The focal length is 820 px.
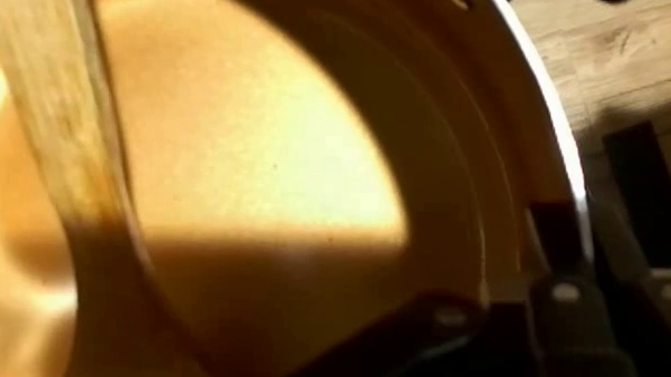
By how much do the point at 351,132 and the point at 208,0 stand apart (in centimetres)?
4.9

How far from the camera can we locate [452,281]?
203 mm

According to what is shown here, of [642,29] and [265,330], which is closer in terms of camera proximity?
[265,330]

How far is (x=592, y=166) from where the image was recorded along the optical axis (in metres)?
1.170

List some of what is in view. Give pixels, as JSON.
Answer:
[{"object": "pale wooden utensil", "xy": [12, 10]}]

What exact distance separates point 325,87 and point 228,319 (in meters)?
0.065

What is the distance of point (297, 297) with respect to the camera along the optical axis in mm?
212

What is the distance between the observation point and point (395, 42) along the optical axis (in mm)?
197

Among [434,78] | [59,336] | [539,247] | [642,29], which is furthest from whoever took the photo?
[642,29]

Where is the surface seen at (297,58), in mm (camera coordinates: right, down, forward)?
(-9, -33, 208)

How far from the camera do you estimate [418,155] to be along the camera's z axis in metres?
0.203

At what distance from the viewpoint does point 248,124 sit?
212mm

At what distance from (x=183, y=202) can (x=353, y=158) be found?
0.147 ft

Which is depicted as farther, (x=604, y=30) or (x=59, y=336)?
(x=604, y=30)

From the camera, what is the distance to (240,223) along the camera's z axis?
21.3 centimetres

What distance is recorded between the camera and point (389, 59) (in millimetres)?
201

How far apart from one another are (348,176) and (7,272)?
0.099 m

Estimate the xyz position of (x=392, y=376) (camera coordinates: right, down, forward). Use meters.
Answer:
(0.008, 0.024, 0.107)
